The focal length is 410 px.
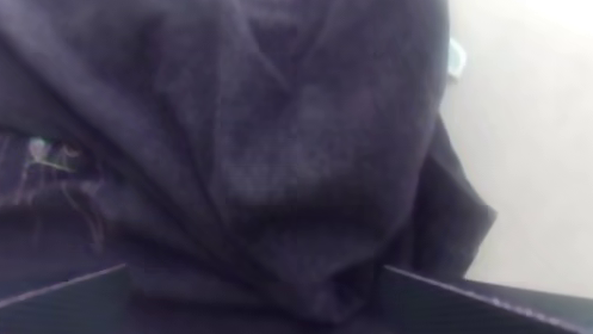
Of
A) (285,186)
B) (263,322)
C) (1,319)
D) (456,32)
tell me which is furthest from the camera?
(456,32)

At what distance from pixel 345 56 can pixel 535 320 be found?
94 mm

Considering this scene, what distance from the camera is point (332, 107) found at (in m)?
0.121

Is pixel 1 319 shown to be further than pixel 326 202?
No

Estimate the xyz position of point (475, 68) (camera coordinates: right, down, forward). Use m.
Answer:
(0.083, -0.045, 0.173)

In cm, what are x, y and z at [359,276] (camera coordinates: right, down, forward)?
(2.1, 3.6, 13.1)

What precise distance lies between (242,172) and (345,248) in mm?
39

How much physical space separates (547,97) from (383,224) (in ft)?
0.370

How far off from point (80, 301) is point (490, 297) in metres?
0.080

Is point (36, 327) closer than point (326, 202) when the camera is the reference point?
Yes

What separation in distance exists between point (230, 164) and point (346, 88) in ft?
0.135

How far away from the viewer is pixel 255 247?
12.3 centimetres

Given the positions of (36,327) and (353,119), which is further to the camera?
(353,119)

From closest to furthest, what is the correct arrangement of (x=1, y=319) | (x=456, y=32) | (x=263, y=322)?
(x=1, y=319), (x=263, y=322), (x=456, y=32)

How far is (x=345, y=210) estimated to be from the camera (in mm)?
122

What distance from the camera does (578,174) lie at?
0.158 metres

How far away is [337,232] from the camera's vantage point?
0.407ft

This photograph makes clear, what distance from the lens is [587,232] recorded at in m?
0.153

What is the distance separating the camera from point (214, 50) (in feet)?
0.403

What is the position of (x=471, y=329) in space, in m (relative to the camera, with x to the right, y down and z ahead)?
(0.033, 0.030, 0.068)

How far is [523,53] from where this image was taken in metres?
0.170

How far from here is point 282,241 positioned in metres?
0.123
